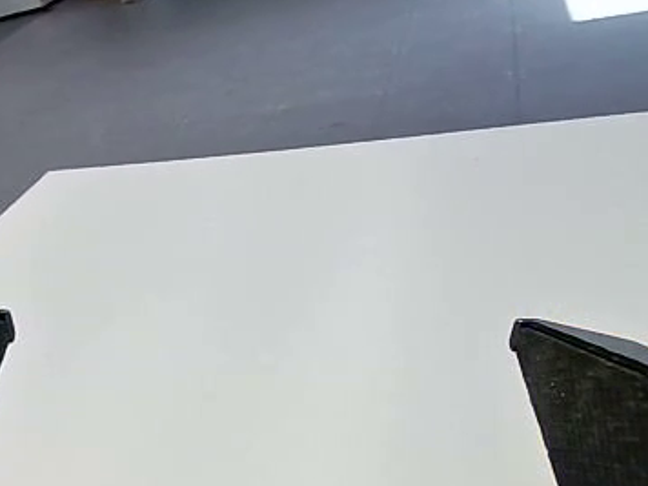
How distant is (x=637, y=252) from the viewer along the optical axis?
0.314 meters

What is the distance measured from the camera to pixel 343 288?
0.339 metres

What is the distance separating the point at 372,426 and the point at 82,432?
0.522ft

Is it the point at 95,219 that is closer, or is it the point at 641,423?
the point at 641,423

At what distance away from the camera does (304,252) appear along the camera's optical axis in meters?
0.376

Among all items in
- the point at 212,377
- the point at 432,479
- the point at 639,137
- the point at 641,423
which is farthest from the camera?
the point at 639,137

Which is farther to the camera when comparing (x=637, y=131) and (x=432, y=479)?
(x=637, y=131)

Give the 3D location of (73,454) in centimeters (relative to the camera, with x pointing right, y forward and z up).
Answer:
(-13.3, 27.7, -11.2)

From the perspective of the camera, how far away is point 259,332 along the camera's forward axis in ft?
1.063

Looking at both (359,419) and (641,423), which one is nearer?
(641,423)

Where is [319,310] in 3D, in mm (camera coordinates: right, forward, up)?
(-3, 328, -41)

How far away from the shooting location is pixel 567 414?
0.275 feet

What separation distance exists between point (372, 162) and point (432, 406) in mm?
238

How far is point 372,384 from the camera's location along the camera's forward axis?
277 mm

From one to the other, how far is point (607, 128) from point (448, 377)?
0.808ft

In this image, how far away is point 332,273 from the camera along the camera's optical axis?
0.353 meters

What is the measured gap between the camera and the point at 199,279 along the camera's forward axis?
0.377 m

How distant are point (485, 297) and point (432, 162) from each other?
152 millimetres

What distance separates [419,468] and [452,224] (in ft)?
0.573

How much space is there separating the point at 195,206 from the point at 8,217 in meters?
0.210

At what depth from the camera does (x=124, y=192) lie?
0.509 meters

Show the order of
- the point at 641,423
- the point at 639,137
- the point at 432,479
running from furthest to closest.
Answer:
the point at 639,137
the point at 432,479
the point at 641,423

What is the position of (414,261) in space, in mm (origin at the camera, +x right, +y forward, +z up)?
(55, 346, -12)
